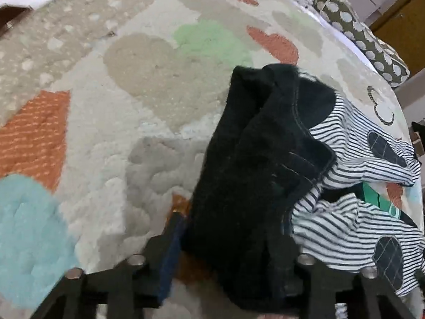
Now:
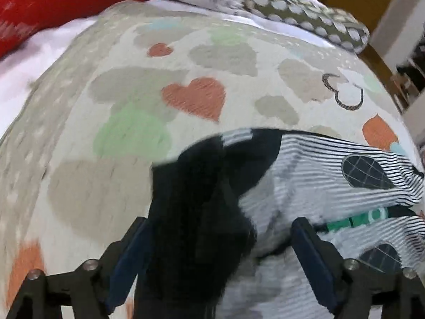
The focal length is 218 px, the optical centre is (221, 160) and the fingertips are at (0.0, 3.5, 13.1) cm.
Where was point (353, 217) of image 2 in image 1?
[380, 199]
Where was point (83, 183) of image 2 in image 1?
[153, 58]
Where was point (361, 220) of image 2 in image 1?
[385, 207]
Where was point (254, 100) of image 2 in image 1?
[319, 73]
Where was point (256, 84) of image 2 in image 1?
[321, 63]
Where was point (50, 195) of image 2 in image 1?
[107, 56]
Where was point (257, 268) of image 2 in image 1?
[319, 206]
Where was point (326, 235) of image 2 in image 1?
[362, 205]
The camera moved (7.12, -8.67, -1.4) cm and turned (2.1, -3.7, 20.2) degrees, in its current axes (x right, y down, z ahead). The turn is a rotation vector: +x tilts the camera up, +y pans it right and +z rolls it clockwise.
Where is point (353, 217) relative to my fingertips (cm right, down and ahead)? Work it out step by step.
In image 1: (380, 199)
Lens distortion: too large to triangulate
Depth by eye ≈ 23.0 cm
Right of the camera ≈ 16.6 cm
Down from the camera ≈ 7.1 cm
Offset = (right, down, depth) − fingertips = (16.6, 7.1, 23.0) − (0.0, 3.5, 13.1) = (16.6, 3.6, 9.9) cm
Between the fingers? no
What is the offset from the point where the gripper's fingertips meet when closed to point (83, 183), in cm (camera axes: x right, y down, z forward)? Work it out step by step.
In image 1: (153, 58)
Lens distortion: too large to triangulate
Depth by eye ≈ 19.9 cm
Right of the camera ≈ -14.8 cm
Down from the camera ≈ 2.5 cm
Offset = (right, down, depth) − fingertips = (-14.8, 2.5, 19.9) − (0.0, 3.5, 13.1) = (-14.8, -1.0, 6.8) cm
Between the fingers? no
